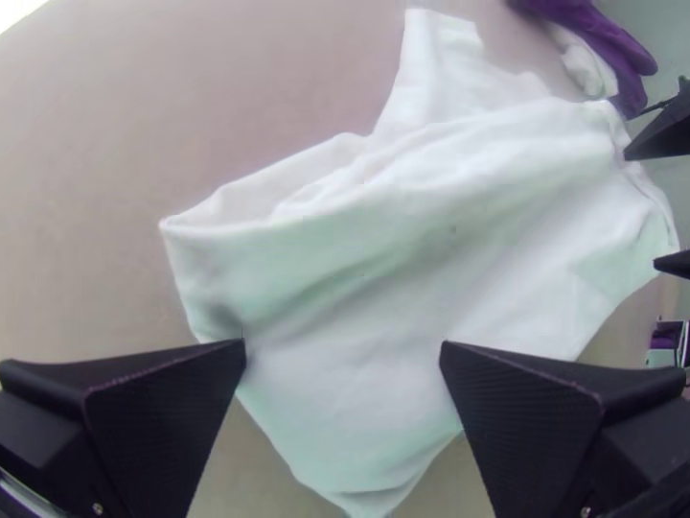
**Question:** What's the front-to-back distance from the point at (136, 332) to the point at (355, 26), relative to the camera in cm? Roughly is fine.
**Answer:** 7

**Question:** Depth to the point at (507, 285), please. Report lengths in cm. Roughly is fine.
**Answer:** 13

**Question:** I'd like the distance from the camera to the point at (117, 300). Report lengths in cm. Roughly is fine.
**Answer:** 12

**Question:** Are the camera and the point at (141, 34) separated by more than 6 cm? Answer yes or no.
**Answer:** Yes.

